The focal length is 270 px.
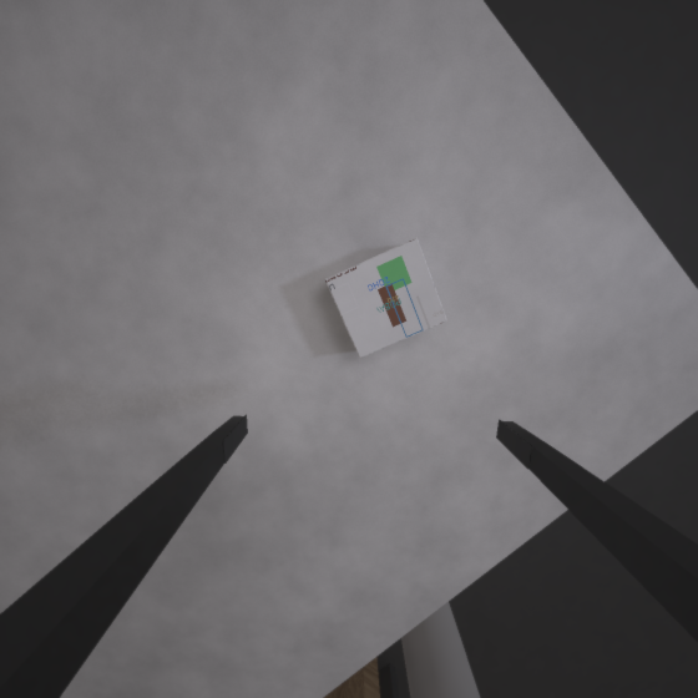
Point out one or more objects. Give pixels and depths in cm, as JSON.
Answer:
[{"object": "box", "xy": [387, 298], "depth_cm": 17.5}]

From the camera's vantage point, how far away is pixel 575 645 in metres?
1.24

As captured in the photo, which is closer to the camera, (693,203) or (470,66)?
(470,66)

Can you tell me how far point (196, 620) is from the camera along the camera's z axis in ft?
0.85

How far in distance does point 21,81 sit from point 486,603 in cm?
182.2

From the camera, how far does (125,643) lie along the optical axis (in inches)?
10.46

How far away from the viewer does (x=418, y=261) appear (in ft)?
0.56

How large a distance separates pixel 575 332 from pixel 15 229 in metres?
0.41

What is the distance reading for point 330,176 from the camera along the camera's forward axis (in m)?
0.18

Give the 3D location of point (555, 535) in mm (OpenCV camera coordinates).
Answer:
(847, 765, 1116)

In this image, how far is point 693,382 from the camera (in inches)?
8.48

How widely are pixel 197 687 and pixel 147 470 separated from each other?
0.25 meters

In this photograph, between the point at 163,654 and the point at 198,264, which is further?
the point at 163,654

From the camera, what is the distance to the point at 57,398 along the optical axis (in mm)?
214

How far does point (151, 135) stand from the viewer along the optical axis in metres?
0.18

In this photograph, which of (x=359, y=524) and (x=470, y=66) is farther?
(x=359, y=524)

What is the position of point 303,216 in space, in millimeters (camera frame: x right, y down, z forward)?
(-32, -92, 188)

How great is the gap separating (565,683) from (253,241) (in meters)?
2.27
